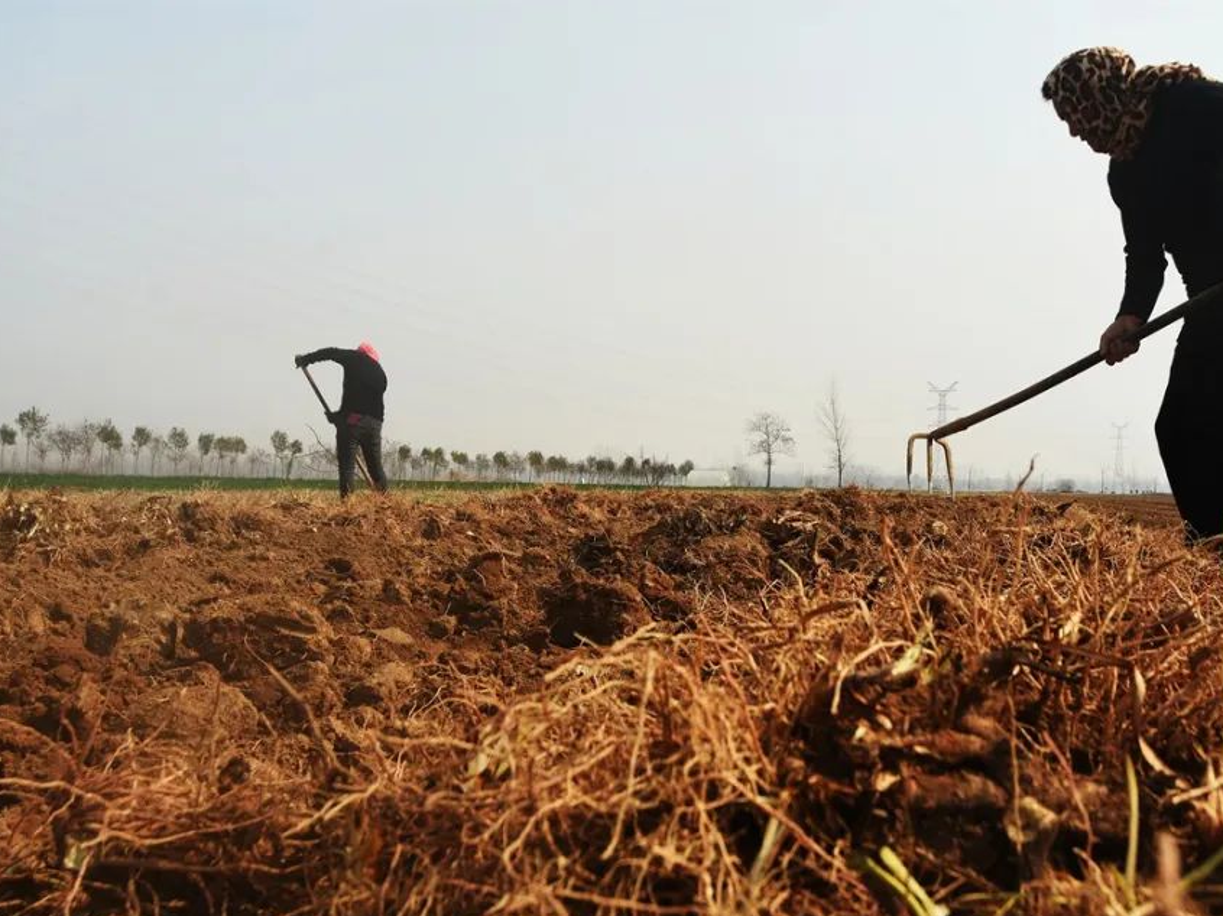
Input: Which one is more distant from the lens: the long handled tool located at column 1067, row 373 or the surface at column 524, row 808?
Output: the long handled tool located at column 1067, row 373
Input: depth from camera for the surface at column 1178, row 723
In meters, please. Roughly is fine.
Output: approximately 1.7 m
Input: How far is the leopard print headscarf from where the picture was taken in meters? Roughly is fine.
Output: approximately 3.2 m
Input: Of the black jacket located at column 1206, row 189 and the surface at column 272, row 857, which is a longer way from the camera?
Output: the black jacket located at column 1206, row 189
Input: please estimate depth for the surface at column 833, row 845
In meters, please. Roughly is fine.
Output: approximately 1.6 m
